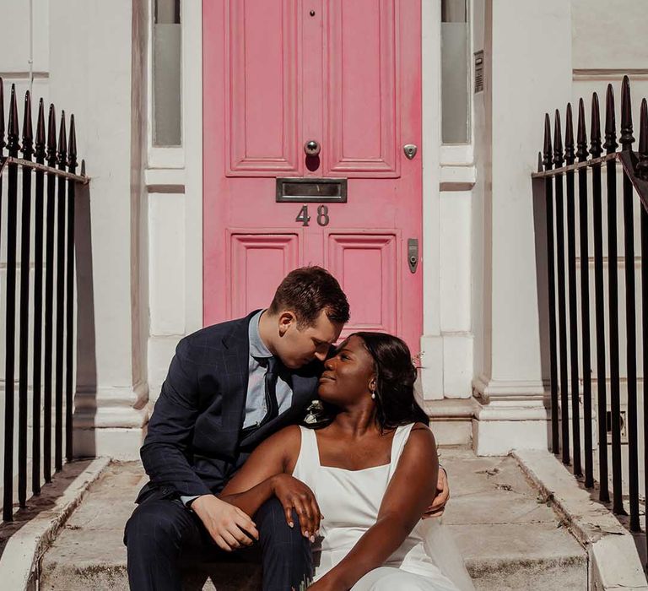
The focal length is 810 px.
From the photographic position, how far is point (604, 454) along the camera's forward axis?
354 cm

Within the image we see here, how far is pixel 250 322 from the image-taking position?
3.08 m

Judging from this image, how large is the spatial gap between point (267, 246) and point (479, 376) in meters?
1.41

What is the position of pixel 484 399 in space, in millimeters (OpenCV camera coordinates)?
(867, 562, 4383)

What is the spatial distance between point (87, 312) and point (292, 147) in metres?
1.48

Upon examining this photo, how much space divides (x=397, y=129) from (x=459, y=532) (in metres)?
2.35

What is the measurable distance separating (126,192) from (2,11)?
127 centimetres

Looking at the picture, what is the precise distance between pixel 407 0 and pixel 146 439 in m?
3.03

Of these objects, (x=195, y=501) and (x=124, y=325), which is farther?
(x=124, y=325)

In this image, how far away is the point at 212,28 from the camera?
4.67 m

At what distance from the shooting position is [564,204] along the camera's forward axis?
15.2 feet

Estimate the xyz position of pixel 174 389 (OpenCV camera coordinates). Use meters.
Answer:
(-0.54, 0.34, 2.95)

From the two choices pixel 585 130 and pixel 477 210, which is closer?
pixel 585 130

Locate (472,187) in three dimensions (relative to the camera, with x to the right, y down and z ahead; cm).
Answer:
(86, -62, 471)

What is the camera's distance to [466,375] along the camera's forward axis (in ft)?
15.4

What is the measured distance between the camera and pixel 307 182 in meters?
4.66

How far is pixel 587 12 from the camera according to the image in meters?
4.56

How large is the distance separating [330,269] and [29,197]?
1774 millimetres

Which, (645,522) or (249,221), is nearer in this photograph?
(645,522)

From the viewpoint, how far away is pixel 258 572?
9.91 ft

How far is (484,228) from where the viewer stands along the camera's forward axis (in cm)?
447

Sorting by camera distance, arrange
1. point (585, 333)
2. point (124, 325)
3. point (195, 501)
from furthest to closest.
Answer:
point (124, 325)
point (585, 333)
point (195, 501)

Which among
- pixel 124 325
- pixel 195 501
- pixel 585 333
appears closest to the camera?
pixel 195 501
